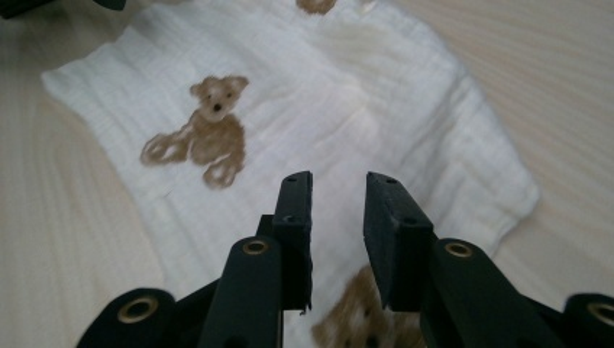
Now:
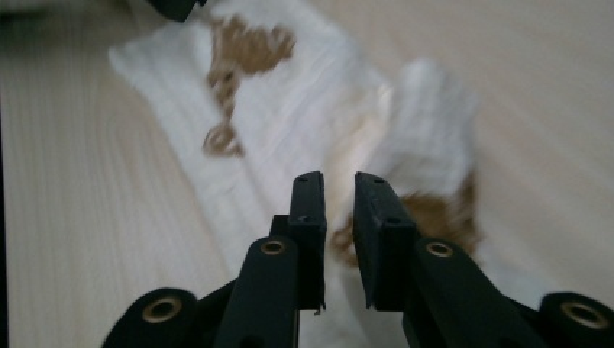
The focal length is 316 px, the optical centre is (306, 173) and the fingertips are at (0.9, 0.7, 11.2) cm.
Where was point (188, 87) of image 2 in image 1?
[125, 103]
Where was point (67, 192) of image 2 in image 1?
[4, 216]
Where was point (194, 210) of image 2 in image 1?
[132, 218]
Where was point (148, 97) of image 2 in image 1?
[85, 117]
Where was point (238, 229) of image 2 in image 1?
[174, 229]
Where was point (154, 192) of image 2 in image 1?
[92, 206]
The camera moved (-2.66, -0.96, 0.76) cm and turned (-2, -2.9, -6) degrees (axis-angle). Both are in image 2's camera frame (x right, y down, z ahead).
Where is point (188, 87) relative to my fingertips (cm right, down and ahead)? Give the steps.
In image 1: (125, 103)
Lens distortion: small
With the camera's turn undone = (125, 103) rotated by (2, 2.9, 6) degrees = (153, 76)
Parallax in x = 153 - 188 = -35 px
Pixels from centre = 153 - 306 = -153 px
Depth = (focal length * move right - pixels from centre * move ahead) / parallax = (316 * (-2.66) - (-153) * 0.76) / (-35) = (-840.56 - (-116.28)) / (-35) = -724.28 / (-35) = 20.7 cm
Right of the camera = (x - centre x) * depth / focal length = (188 - 306) * 20.7 / 316 = -7.7 cm
Down from the camera = (y - centre y) * depth / focal length = (87 - 173) * 20.7 / 316 = -5.6 cm
Offset = (right, down, depth) - fingertips = (-7.7, -5.6, 20.7) - (0.9, 0.7, 11.2) = (-8.6, -6.3, 9.5) cm
If I closed now, would that point be between the fingertips? no
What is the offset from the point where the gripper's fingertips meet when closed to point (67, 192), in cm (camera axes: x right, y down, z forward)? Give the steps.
In image 1: (4, 216)
Lens distortion: small
With the camera's turn undone = (4, 216) rotated by (2, 2.9, 6) degrees = (32, 174)
Parallax in x = 32 - 67 = -35 px
Pixels from centre = 32 - 306 = -274 px
Depth = (focal length * move right - pixels from centre * move ahead) / parallax = (316 * (-2.66) - (-274) * 0.76) / (-35) = (-840.56 - (-208.24)) / (-35) = -632.32 / (-35) = 18.1 cm
Right of the camera: about -13.9 cm
Down from the camera: about 1.1 cm
Offset = (right, down, depth) - fingertips = (-13.9, 1.1, 18.1) - (0.9, 0.7, 11.2) = (-14.8, 0.4, 6.9) cm
If I closed now, would that point be between the fingertips? no
